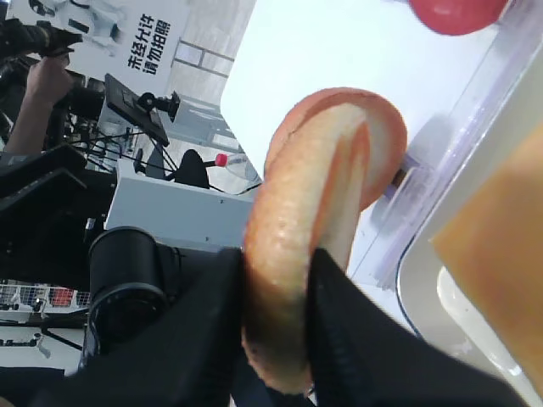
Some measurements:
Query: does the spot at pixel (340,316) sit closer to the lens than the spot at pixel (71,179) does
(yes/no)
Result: Yes.
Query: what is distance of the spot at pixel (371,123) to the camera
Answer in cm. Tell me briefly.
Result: Somewhere near 25.7 centimeters.
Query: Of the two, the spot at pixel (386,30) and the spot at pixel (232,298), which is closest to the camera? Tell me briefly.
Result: Looks like the spot at pixel (232,298).
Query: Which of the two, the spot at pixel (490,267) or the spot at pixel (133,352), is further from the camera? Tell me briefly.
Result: The spot at pixel (490,267) is further away.
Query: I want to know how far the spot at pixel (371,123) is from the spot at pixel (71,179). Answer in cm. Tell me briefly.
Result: Roughly 20.2 centimeters.
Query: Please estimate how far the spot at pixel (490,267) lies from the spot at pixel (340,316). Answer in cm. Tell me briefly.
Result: Looks like 11.6 centimeters.
